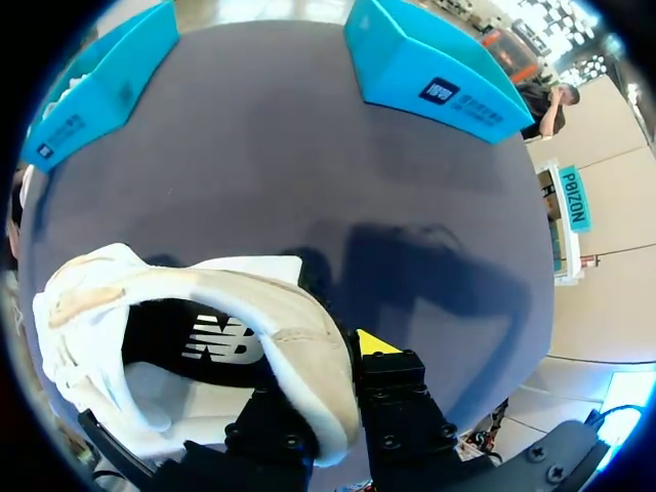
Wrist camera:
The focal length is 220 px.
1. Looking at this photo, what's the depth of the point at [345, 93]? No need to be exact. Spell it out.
twenty-eight centimetres
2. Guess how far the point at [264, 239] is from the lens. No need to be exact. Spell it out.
twenty-two centimetres
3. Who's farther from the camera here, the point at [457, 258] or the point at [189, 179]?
the point at [457, 258]
